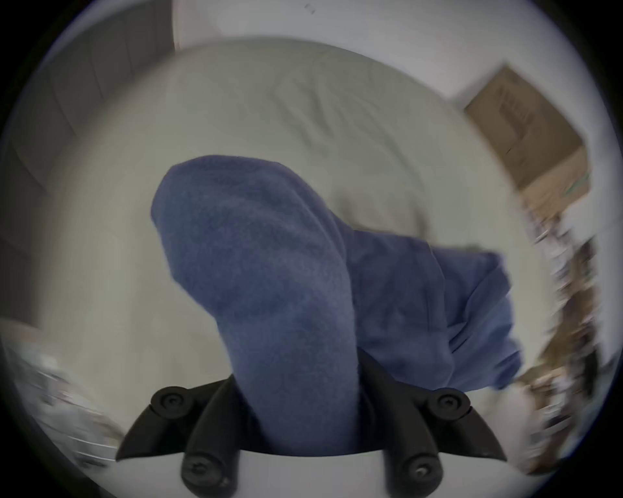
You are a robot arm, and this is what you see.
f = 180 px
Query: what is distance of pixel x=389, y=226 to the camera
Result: I'd say 20.1 centimeters.
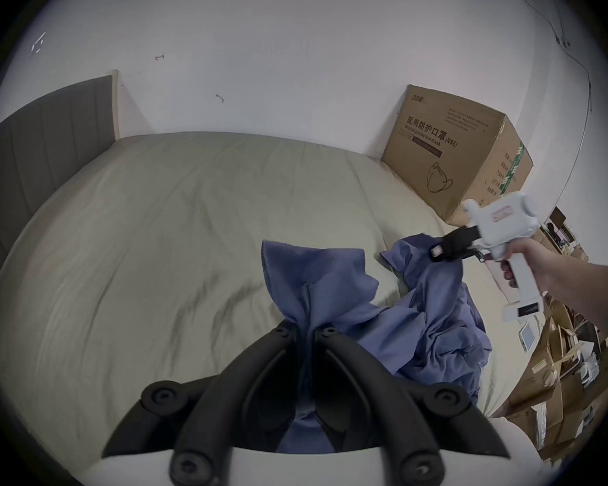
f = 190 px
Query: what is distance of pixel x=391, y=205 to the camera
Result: I'd say 56.5 centimeters.
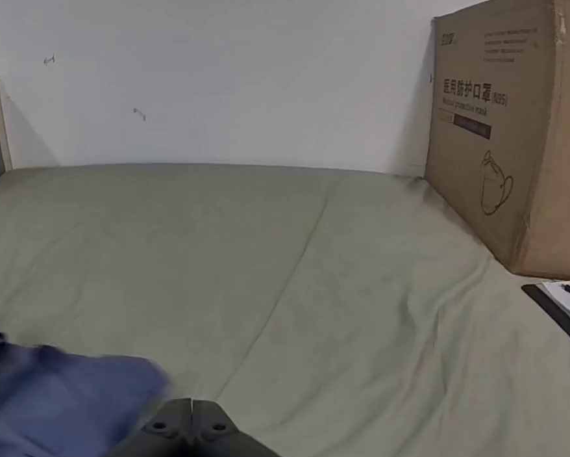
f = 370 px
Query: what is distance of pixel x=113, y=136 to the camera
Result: I'd say 113.2 centimeters.
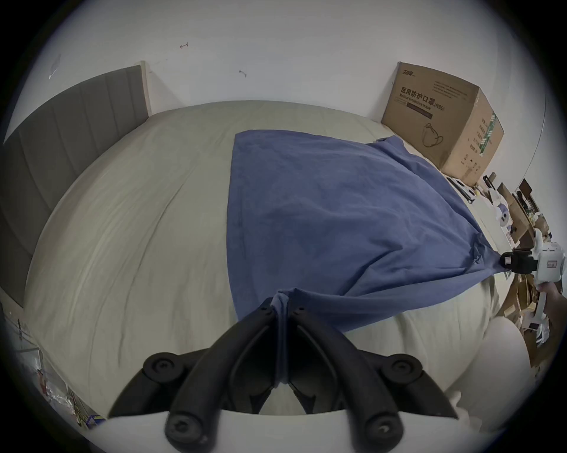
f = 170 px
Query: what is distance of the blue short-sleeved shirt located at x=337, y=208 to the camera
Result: I'd say 22.2 centimeters.
